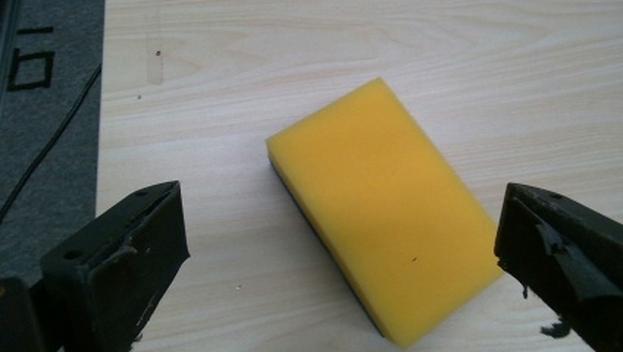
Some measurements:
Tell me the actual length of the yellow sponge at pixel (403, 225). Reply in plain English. The actual length of the yellow sponge at pixel (403, 225) is close to 112mm.
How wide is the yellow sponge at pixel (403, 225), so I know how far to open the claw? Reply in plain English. Edge to edge, the yellow sponge at pixel (403, 225) spans 72mm.
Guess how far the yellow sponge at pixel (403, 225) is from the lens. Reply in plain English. The image puts the yellow sponge at pixel (403, 225) at a depth of 149mm.
